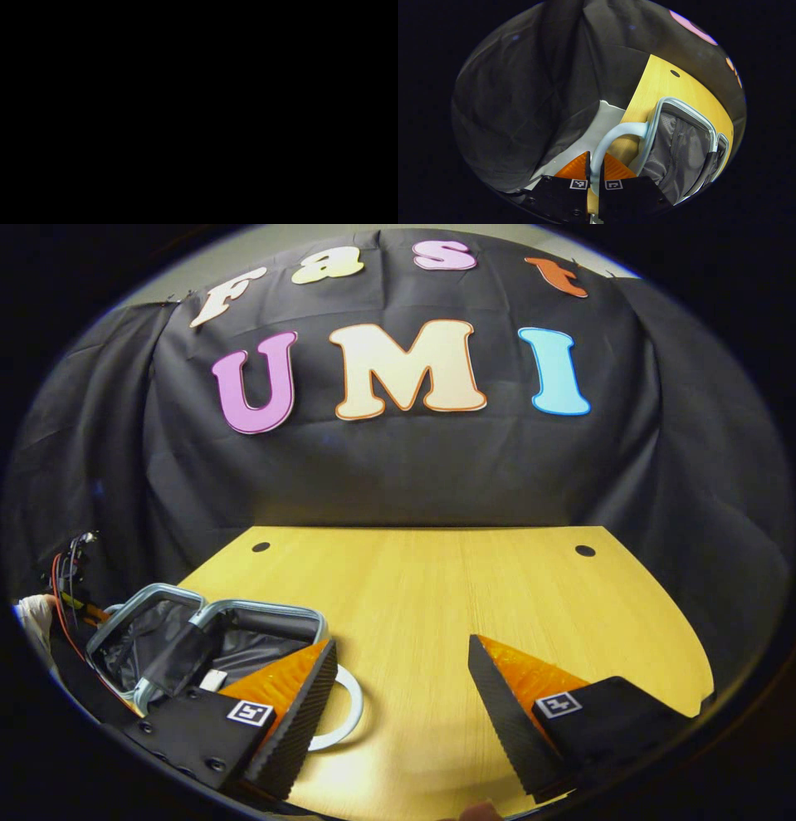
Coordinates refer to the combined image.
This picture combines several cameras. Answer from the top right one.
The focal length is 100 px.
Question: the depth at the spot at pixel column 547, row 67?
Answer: ~334 millimetres

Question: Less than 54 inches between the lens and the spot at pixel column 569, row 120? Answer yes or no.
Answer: Yes

